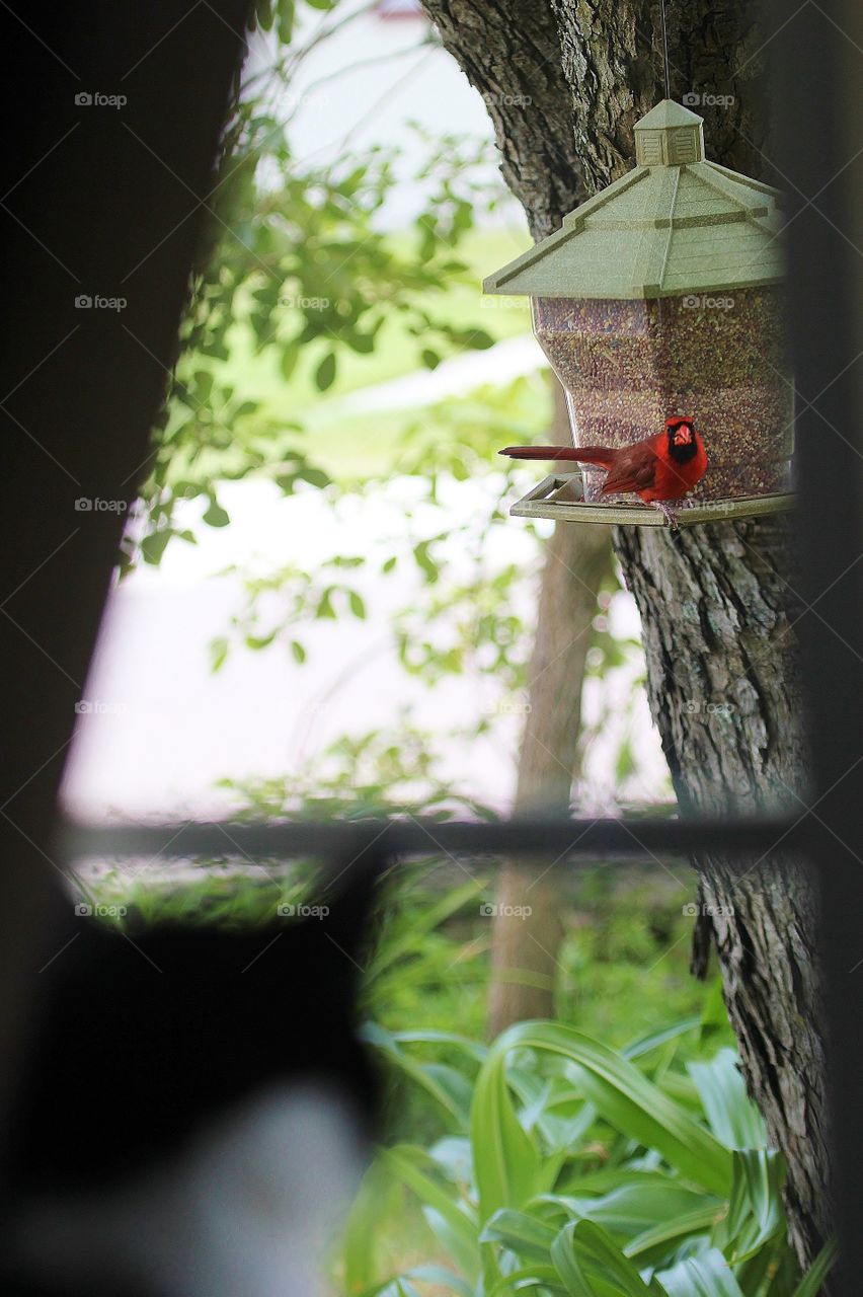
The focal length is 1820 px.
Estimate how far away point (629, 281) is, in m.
1.570
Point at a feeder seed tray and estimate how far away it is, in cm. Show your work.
Position in the image: (590, 511)
Endpoints: (515, 504), (789, 509)
Size in the image = sqrt((789 - 515)**2 + (509 - 504)**2) = 274 px
Real size ~ 24.8 cm
Depth = focal length * real size / size in the image = 1820 * 24.8 / 274 = 164.7 cm
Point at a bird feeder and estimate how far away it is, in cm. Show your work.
Position in the image: (667, 324)
Endpoints: (650, 110), (682, 523)
Size in the image = sqrt((682 - 650)**2 + (523 - 110)**2) = 414 px
Real size ~ 37.3 cm
Depth = focal length * real size / size in the image = 1820 * 37.3 / 414 = 164.0 cm
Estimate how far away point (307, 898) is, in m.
2.599
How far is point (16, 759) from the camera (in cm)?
202.8
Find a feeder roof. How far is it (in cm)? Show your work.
Position in the image: (658, 226)
Endpoints: (482, 286), (775, 189)
Size in the image = sqrt((775 - 482)**2 + (286 - 189)**2) = 309 px
Real size ~ 27.2 cm
Depth = focal length * real size / size in the image = 1820 * 27.2 / 309 = 160.2 cm
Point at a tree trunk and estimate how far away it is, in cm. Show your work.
Position in the image: (546, 764)
Endpoints: (510, 1023), (556, 380)
Size in the image = sqrt((556 - 510)**2 + (1023 - 380)**2) = 645 px
Real size ~ 98.8 cm
Depth = focal length * real size / size in the image = 1820 * 98.8 / 645 = 278.8 cm
